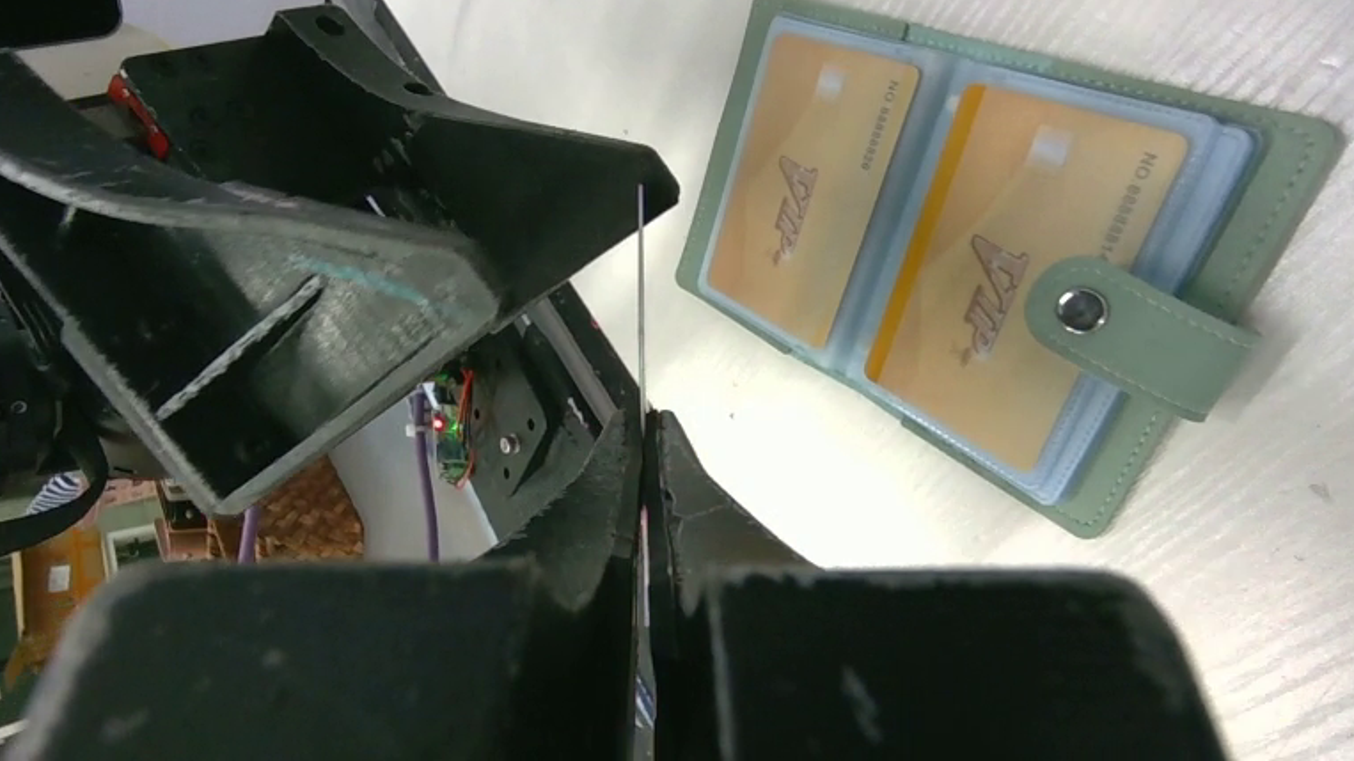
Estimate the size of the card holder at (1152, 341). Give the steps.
Physical size ≈ 16.3 cm
Edge pixels: (705, 186), (1254, 344)
Size in the image = √((1254 − 705)² + (344 − 186)²) = 571 px
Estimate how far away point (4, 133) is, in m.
0.14
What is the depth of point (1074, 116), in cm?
17.5
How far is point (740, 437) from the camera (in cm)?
28.1
